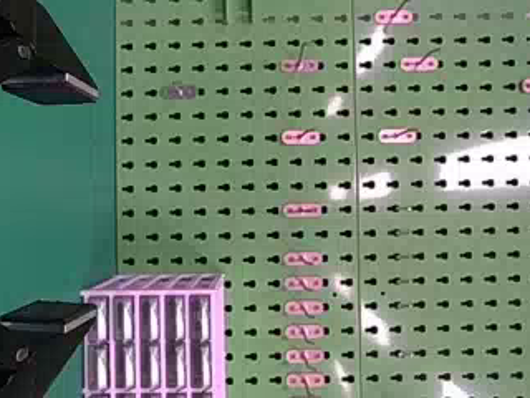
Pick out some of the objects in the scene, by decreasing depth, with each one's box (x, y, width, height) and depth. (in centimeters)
pink pegboard hook: [282, 60, 39, 13], 74.5 cm
pink pegboard hook: [283, 204, 43, 15], 74.0 cm
pink pegboard hook: [379, 128, 42, 16], 73.8 cm
pink pegboard hook: [283, 252, 42, 15], 73.7 cm
pink pegboard hook: [282, 129, 41, 17], 73.5 cm
pink pegboard hook: [285, 325, 41, 17], 73.4 cm
pink pegboard hook: [287, 373, 41, 17], 73.4 cm
pink pegboard hook: [287, 350, 39, 15], 73.3 cm
pink pegboard hook: [285, 275, 40, 17], 73.2 cm
pink pegboard hook: [285, 300, 43, 17], 73.1 cm
pink drawer organizer: [81, 274, 146, 124], 57.4 cm

